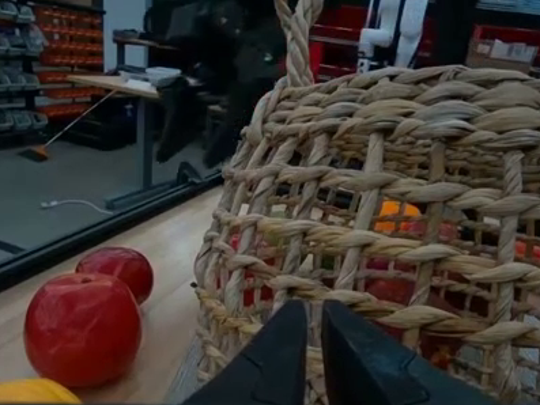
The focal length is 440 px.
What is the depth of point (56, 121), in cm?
359.4
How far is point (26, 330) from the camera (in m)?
0.288
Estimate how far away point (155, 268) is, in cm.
47.3
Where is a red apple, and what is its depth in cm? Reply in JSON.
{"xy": [83, 313], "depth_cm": 28.6}
